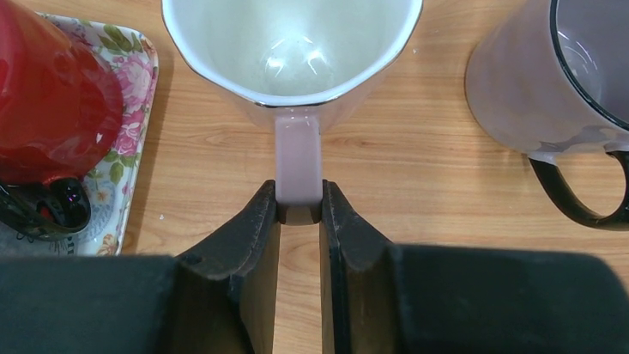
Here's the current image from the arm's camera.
Input: Reading the photo as a north-up map, which of the red mug at [30, 94] or the pale pink mug at [290, 14] would you reach first when walking in from its northern edge?
(A) the pale pink mug
(B) the red mug
Output: A
Input: Suppose the photo is turned upside down. Does the pale pink mug at [290, 14] end up nearer the bottom than the red mug at [30, 94]?
(A) no
(B) yes
Output: B
Input: From the camera's perspective, should a hand pushing the red mug at [30, 94] sideways toward the gripper start on its left or right side?
(A) left
(B) right
Output: A
Input: Sweeping your gaze from the left side of the picture, which of the pale pink mug at [290, 14] or the red mug at [30, 94] would you notice earlier?
(A) the pale pink mug
(B) the red mug
Output: B
